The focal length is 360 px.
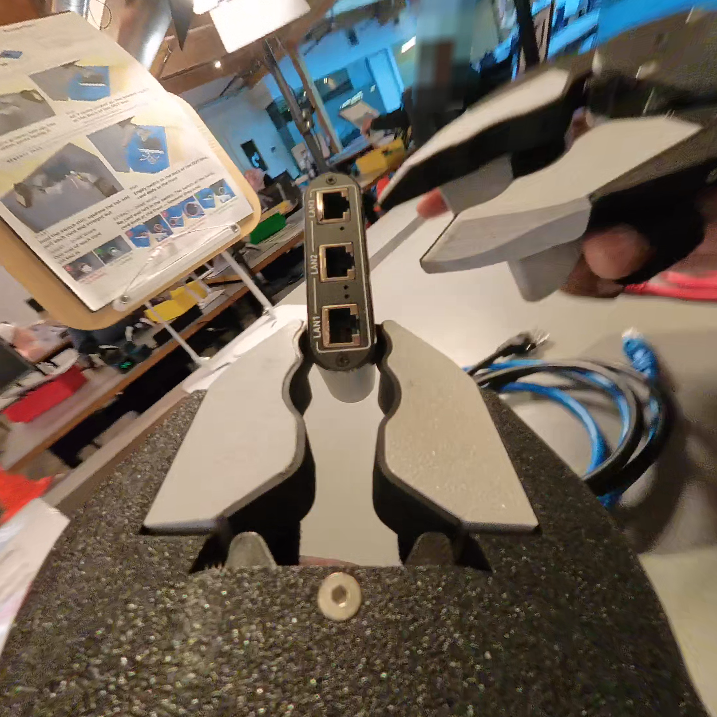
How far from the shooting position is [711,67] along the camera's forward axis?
125 mm

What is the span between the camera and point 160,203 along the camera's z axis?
0.503m

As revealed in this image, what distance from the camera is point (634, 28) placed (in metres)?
0.154

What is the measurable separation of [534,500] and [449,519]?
0.017 metres

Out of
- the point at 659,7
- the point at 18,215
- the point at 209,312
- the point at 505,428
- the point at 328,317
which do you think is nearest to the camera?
the point at 505,428

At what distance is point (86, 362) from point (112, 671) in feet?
7.384

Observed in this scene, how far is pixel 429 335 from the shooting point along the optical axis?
36.9 cm

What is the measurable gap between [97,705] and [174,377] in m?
1.851

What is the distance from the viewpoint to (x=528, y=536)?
6.3 cm

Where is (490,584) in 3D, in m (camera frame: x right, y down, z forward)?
(0.019, 0.032, 0.052)

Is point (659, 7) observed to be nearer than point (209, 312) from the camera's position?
Yes

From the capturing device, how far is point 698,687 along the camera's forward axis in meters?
0.129

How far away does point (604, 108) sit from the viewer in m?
0.153

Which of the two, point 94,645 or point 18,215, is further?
point 18,215

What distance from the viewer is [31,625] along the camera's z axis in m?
0.049

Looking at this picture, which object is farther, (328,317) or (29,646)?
(328,317)

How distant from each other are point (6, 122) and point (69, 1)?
353.9 cm

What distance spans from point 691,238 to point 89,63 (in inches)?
28.74

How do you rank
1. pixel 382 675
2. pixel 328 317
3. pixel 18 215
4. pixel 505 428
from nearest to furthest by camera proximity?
pixel 382 675 → pixel 505 428 → pixel 328 317 → pixel 18 215

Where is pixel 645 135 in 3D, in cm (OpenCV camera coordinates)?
(9.6, -7.5, 12.4)

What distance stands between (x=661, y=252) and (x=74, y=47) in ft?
2.504

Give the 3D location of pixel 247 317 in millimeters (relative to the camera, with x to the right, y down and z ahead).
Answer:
(-581, -217, 1839)

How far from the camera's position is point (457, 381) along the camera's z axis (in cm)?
9.7
